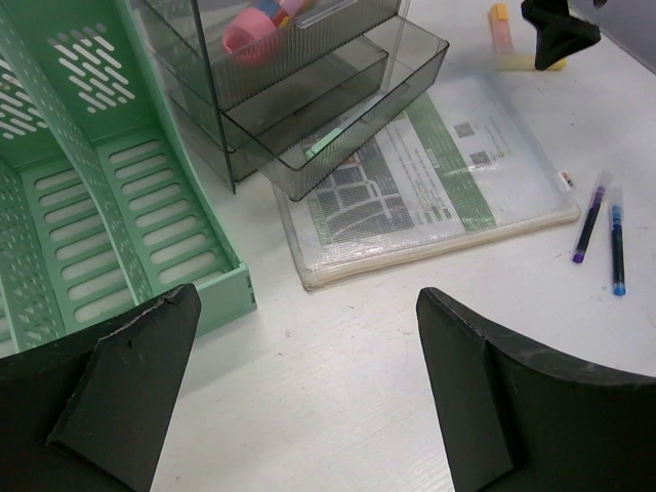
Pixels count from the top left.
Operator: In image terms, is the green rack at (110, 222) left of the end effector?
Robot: Yes
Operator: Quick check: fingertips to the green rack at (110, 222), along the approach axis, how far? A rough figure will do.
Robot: Around 14 centimeters
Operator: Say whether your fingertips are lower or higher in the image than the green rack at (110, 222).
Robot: Lower
